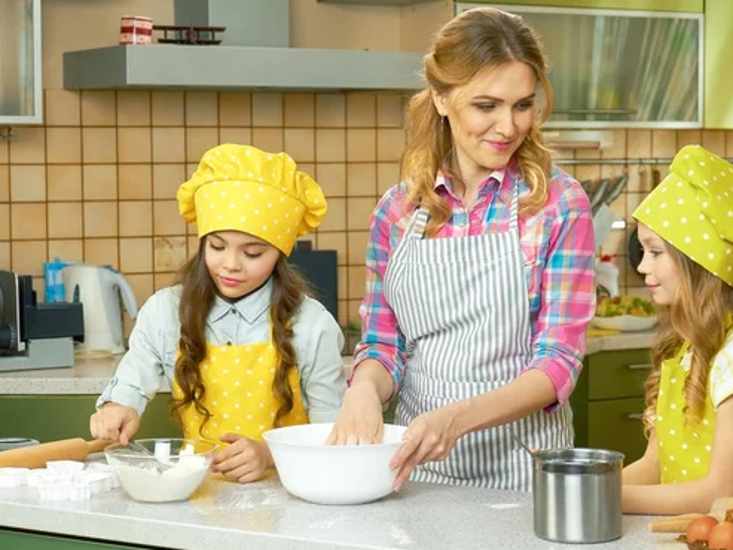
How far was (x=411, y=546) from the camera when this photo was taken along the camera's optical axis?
1921 mm

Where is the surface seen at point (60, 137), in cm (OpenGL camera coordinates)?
(-87, 39, -425)

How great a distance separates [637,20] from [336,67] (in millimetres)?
1048

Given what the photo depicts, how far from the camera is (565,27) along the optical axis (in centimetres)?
442

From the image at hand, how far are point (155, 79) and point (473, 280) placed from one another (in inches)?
64.9

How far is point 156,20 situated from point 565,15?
1.20m

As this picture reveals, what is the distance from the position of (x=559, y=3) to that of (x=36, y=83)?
1.54m

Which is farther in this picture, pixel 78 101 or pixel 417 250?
pixel 78 101

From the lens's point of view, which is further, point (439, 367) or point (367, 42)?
point (367, 42)

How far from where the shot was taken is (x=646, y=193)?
510 cm

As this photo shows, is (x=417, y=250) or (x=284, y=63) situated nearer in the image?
(x=417, y=250)

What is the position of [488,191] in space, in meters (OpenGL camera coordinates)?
(0.21, 0.14, -2.52)

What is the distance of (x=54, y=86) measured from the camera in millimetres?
4224

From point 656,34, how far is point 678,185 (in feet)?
7.89

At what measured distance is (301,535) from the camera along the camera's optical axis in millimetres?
1974

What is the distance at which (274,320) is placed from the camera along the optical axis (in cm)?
271

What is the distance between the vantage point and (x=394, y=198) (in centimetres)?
261

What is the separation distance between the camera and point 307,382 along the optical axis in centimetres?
273

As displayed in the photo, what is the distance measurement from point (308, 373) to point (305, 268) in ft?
5.54

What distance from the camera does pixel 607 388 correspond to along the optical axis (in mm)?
4431

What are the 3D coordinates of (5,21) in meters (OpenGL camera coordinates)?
(-0.94, 0.66, -3.88)
